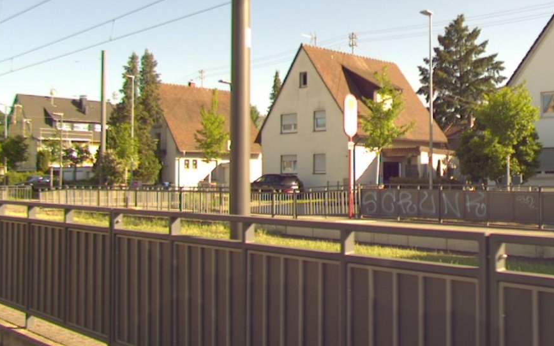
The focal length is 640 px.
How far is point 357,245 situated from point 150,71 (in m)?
44.3

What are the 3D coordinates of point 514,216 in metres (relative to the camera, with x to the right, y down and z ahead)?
(5.54, 0.99, 14.26)

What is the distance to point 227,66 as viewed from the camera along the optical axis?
354 cm

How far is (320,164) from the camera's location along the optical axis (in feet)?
133

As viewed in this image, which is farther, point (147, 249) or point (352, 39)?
point (352, 39)

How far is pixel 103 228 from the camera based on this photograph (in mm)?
19276

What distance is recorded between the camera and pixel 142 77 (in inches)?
2146

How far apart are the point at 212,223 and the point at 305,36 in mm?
26503

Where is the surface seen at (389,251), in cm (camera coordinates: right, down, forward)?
(204, 139, 1151)

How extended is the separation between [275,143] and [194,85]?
19342 millimetres

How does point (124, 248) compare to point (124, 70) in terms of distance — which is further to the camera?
point (124, 70)

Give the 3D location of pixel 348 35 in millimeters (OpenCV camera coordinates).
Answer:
(5132, -9618, 45383)

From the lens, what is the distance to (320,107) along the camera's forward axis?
1594 inches

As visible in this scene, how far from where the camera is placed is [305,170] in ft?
136

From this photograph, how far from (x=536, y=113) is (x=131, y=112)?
3360 cm

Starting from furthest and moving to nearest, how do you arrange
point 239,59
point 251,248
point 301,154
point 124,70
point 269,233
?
1. point 124,70
2. point 301,154
3. point 269,233
4. point 251,248
5. point 239,59

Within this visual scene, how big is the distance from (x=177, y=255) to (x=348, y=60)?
1337 inches

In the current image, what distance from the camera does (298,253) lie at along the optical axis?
1194 cm

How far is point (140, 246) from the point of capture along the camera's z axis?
14.2 metres

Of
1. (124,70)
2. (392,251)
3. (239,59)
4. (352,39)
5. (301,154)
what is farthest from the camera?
(124,70)

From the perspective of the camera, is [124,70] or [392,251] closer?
[392,251]

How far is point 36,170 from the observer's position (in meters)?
73.4

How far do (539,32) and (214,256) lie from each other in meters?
23.0
